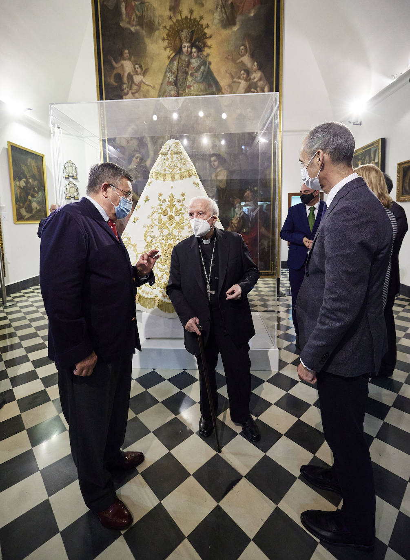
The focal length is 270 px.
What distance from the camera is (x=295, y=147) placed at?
863cm

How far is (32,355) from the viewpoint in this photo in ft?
12.1

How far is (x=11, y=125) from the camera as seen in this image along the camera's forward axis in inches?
269

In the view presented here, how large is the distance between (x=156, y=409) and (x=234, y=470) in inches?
36.9

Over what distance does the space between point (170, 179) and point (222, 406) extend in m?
2.40

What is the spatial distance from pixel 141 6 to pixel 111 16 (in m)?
0.68

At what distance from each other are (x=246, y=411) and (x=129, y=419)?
3.51 feet

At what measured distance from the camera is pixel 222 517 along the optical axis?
5.21ft

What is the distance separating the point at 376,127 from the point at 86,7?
7.23m

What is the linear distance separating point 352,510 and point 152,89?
733cm

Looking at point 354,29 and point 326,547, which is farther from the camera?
point 354,29

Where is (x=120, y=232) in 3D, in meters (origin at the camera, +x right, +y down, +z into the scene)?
(-1.01, -0.57, 3.29)

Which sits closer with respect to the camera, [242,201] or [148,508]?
[148,508]

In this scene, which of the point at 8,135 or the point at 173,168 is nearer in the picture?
the point at 173,168

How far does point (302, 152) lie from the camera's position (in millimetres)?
1362

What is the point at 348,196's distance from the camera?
1.14 metres

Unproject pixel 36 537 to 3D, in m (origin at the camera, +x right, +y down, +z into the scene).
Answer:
(-0.92, 1.41, 1.50)

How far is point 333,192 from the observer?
1.26 m

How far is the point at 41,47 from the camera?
5.93 m

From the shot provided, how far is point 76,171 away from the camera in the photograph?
3348mm

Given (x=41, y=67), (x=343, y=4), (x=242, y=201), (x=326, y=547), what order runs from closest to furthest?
(x=326, y=547) → (x=242, y=201) → (x=343, y=4) → (x=41, y=67)

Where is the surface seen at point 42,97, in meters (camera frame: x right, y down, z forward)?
(-4.22, -4.75, 7.10)

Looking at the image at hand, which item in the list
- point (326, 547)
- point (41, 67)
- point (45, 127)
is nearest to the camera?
point (326, 547)
